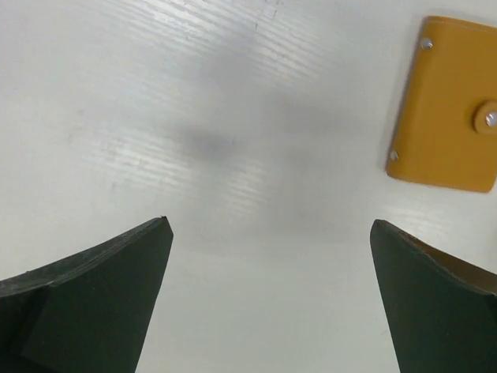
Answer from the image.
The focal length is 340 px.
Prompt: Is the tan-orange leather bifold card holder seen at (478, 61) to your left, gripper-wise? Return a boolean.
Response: false

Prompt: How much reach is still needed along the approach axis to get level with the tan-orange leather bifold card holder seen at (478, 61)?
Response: 11.5 cm

